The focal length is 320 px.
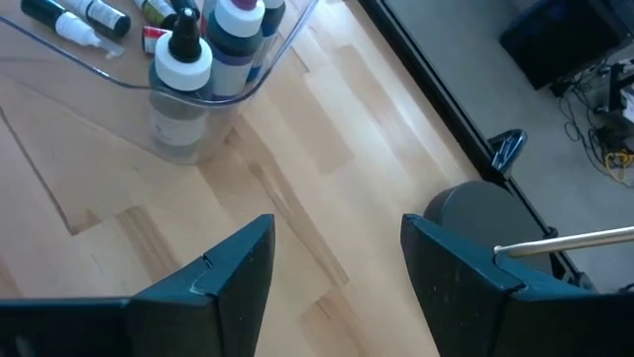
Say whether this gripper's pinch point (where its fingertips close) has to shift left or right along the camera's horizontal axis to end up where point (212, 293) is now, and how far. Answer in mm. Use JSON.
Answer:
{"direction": "left", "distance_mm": 29}

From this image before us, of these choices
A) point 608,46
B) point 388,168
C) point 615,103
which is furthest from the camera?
point 615,103

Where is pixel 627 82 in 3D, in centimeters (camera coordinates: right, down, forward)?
(224.7, -68.1, 229.8)

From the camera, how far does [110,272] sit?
19.8 cm

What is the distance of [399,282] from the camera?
282mm

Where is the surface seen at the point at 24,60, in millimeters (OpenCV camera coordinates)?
(-199, -80, 218)

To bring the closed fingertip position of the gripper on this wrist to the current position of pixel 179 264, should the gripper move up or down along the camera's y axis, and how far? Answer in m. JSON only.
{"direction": "down", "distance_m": 0.040}

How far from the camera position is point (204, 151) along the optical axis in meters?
0.246

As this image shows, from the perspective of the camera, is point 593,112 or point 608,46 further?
point 593,112

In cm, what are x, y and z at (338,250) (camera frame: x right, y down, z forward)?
(1.9, 6.0, 26.8)

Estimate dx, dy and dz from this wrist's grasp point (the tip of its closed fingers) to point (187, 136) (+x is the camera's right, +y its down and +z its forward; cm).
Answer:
(-9.2, -4.5, 9.6)

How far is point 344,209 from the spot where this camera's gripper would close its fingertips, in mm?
175

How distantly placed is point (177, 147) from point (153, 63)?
0.207ft

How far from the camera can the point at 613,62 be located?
242.6cm

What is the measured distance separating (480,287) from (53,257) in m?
0.228

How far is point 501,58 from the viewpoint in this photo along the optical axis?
226.3 centimetres

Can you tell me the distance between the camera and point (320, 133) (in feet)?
0.986

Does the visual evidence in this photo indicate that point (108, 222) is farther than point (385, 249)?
No

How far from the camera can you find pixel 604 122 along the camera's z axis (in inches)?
95.72

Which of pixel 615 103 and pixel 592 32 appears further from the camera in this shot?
pixel 615 103

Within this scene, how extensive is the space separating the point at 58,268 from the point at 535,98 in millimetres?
2757

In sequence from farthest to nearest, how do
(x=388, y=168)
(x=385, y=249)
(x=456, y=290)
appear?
(x=388, y=168), (x=385, y=249), (x=456, y=290)

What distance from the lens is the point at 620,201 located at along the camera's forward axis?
226.4 cm

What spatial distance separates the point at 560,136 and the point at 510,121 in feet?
1.644

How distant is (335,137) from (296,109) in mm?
45

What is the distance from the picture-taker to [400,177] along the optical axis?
1.061 ft

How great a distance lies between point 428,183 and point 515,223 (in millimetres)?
99
